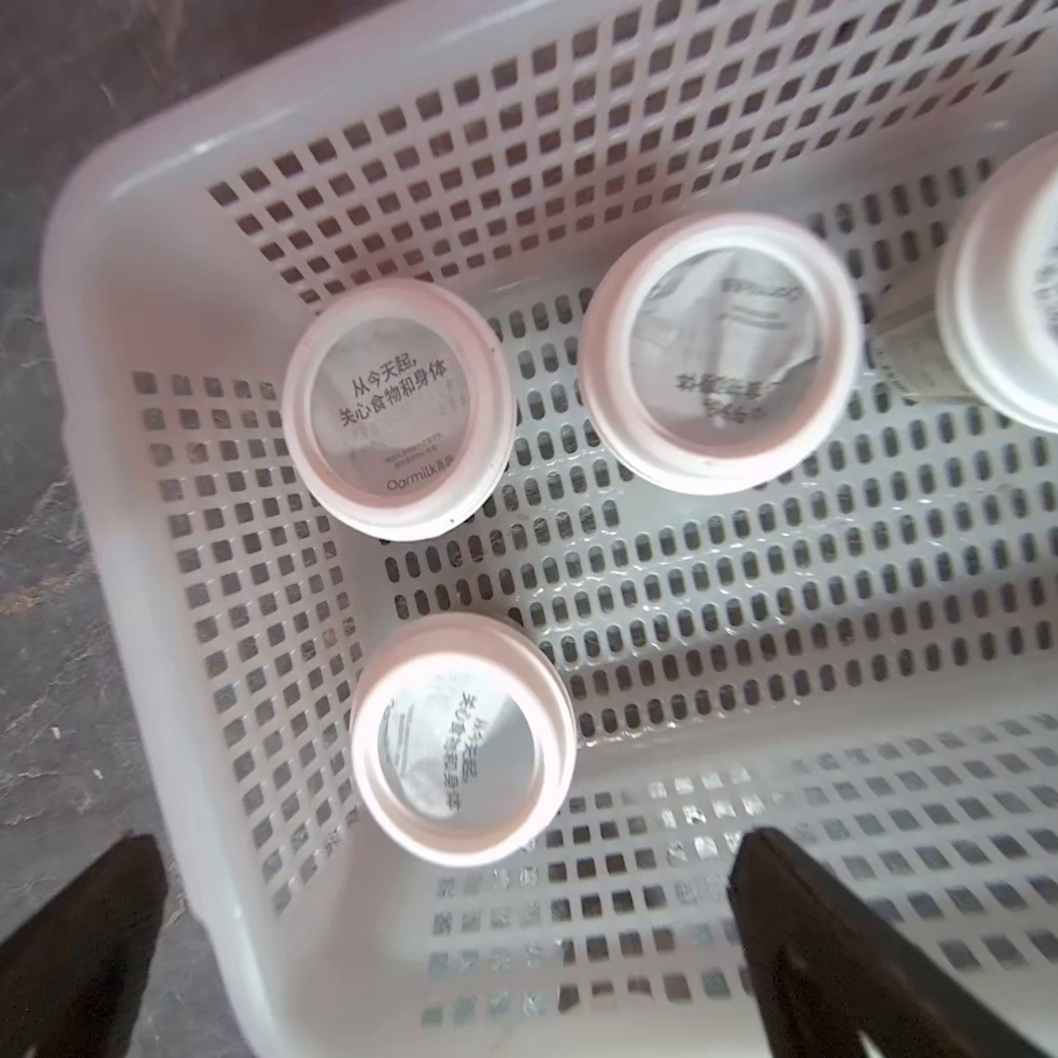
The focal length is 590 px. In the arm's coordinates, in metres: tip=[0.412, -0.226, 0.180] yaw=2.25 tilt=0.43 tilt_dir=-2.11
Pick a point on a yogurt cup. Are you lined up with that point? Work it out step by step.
Yogurt cup: at (398, 391)
Where the gripper would land: (494, 687)
Gap right in the picture ≈ -0.029 m
Gap up in the picture ≈ 0.083 m
Picture right, in the arm's axes = (cos(yaw), sin(yaw)) = (cos(2.25), sin(2.25)) = (-0.628, 0.778)
Picture up, in the arm's axes = (-sin(yaw), cos(yaw)) = (-0.778, -0.628)
Move = gap right × picture right + gap up × picture up = -0.029 × (-0.628, 0.778) + 0.083 × (-0.778, -0.628) = (-0.046, -0.075) m
Goal = tip + move = (0.412, -0.226) + (-0.046, -0.075) = (0.366, -0.301) m
Distance to move = √((-0.046)² + (-0.075)²) = 0.088 m
Lined up (within 0.02 m)? 0.088 ≥ 0.02, so no
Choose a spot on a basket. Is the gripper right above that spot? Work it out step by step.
Basket: at (945, 655)
Where the gripper would land: (494, 687)
Gap right in the picture ≈ 0.166 m
Gap up in the picture ≈ -0.007 m, ignoring height (the point only appears above the landing spot because of the viewpoint)
Picture right, in the arm's axes = (cos(yaw), sin(yaw)) = (cos(2.25), sin(2.25)) = (-0.628, 0.778)
Picture up, in the arm's axes = (-sin(yaw), cos(yaw)) = (-0.778, -0.628)
Move = gap right × picture right + gap up × picture up = 0.166 × (-0.628, 0.778) + (-0.007) × (-0.778, -0.628) = (-0.099, 0.134) m
Goal = tip + move = (0.412, -0.226) + (-0.099, 0.134) = (0.313, -0.092) m
Distance to move = √((-0.099)² + 0.134²) = 0.167 m
Lined up (within 0.02 m)? 0.167 ≥ 0.02, so no
